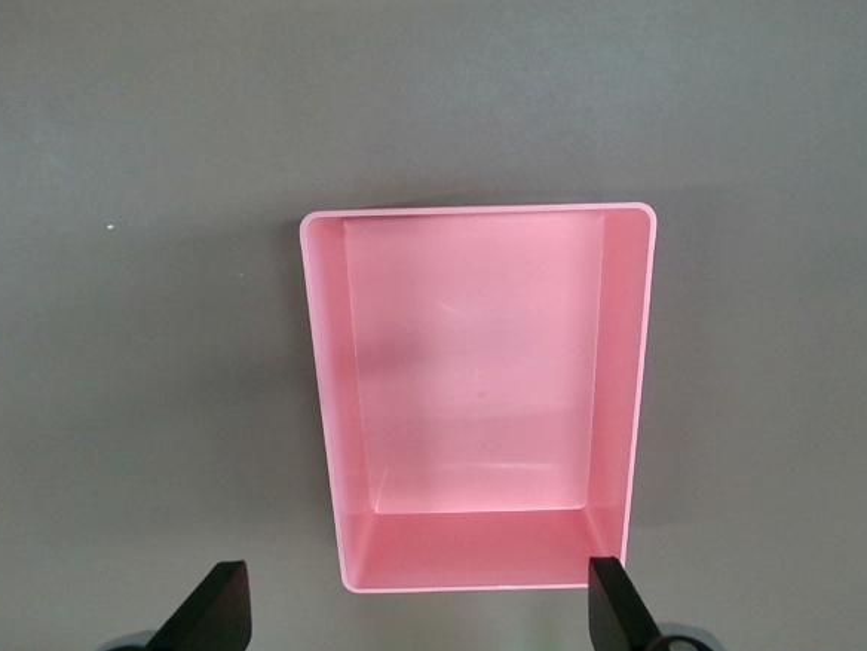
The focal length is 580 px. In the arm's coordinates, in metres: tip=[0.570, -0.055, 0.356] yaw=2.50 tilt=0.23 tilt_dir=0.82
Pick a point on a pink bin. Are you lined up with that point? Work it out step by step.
Pink bin: pixel (475, 402)
Spot straight below the gripper: (450, 289)
Gap right in the image ≈ 0.022 m
Gap up in the image ≈ -0.108 m
Image right, in the arm's axes = (cos(yaw), sin(yaw)) = (cos(2.50), sin(2.50)) = (-0.801, 0.598)
Image up, in the arm's axes = (-sin(yaw), cos(yaw)) = (-0.598, -0.801)
Move = gap right · image right + gap up · image up = 0.022 · (-0.801, 0.598) + (-0.108) · (-0.598, -0.801) = (0.047, 0.100) m
Goal = tip + move = (0.570, -0.055) + (0.047, 0.100) = (0.617, 0.045) m
Distance to move = √(0.047² + 0.100²) = 0.110 m
Lined up (within 0.02 m)? 0.110 ≥ 0.02, so no
